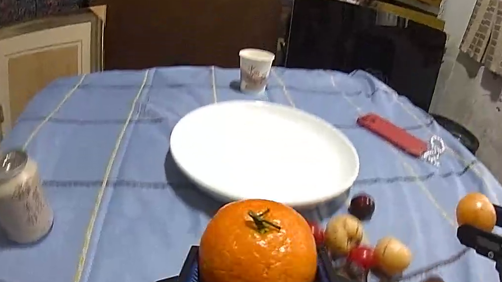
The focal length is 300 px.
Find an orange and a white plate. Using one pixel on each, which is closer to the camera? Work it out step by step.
Orange: at (256, 252), depth ≈ 9.4 cm
White plate: at (237, 150), depth ≈ 43.3 cm
Comparison: 9.4 < 43.3
Closer: orange
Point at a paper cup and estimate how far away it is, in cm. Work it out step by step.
Position in the image: (254, 60)
Edge pixels: (240, 70), (270, 70)
Size in pixels = 270 - 240 = 30 px
Physical size ≈ 6.1 cm
Distance from the camera = focal length · physical size / size in pixels = 300 · 6.1 / 30 = 61.0 cm
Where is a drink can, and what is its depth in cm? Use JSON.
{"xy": [13, 185], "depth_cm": 21.7}
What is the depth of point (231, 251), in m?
0.10
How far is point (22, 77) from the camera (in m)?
1.04
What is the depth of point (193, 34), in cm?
124.2
